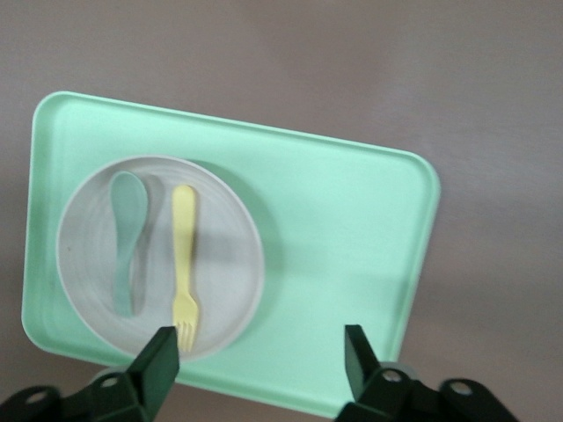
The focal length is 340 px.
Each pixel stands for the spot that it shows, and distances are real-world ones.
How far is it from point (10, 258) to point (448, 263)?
44.1 cm

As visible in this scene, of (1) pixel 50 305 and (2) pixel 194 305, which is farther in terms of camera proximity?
(1) pixel 50 305

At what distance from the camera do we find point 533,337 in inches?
12.42

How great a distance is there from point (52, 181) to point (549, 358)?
1.668 feet

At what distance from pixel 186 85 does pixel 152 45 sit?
0.158 ft

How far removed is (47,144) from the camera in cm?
32.9

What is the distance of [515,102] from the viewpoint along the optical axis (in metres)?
0.288

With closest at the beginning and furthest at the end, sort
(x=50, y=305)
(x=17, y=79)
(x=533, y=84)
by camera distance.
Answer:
(x=533, y=84), (x=17, y=79), (x=50, y=305)

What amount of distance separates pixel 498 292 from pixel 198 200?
0.292 metres

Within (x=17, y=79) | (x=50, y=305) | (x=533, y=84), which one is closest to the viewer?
(x=533, y=84)

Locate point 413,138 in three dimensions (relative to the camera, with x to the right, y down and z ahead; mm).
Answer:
(115, -65, 300)

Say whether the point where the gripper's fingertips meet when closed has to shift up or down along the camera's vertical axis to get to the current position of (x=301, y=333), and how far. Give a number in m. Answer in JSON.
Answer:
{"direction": "down", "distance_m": 0.059}

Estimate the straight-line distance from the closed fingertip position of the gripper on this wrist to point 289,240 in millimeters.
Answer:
162

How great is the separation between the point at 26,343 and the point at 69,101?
264 mm

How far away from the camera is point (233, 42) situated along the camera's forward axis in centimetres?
30.3

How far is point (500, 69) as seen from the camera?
0.285 metres

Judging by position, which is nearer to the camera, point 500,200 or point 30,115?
point 500,200

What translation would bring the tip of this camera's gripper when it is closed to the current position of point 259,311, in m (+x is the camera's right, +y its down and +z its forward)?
(-0.013, 0.038, 0.171)

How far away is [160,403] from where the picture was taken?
0.132 meters

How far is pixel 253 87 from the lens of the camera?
0.307m

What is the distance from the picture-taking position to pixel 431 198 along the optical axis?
0.983 feet

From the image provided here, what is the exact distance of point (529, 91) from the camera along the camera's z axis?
0.937ft

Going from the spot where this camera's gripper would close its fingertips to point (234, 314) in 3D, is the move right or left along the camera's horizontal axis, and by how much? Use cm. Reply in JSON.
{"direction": "left", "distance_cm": 3.7}

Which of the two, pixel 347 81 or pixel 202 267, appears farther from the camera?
pixel 202 267

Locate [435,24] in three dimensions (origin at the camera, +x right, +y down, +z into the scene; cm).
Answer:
(12.9, -15.9, 28.5)

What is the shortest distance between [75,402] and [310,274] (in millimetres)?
236

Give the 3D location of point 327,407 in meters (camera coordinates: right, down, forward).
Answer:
(0.045, 0.198, 0.342)
